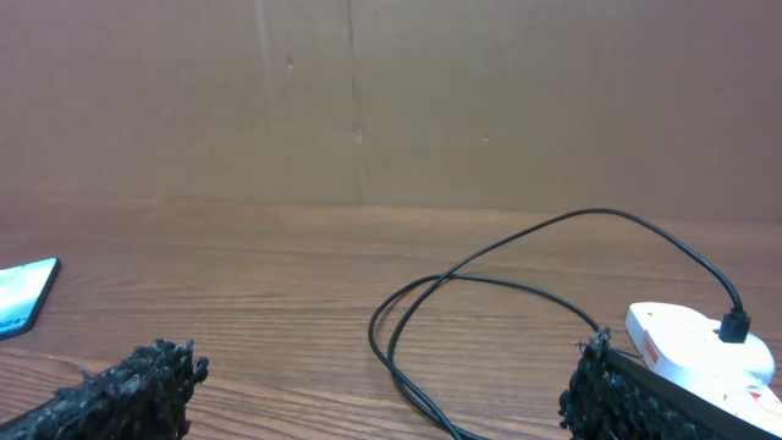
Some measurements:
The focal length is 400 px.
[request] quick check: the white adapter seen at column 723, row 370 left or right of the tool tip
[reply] right
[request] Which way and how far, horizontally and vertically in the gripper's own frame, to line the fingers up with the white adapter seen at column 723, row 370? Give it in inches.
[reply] right 8, down 5
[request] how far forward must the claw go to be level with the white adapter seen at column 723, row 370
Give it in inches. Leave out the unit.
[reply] 5
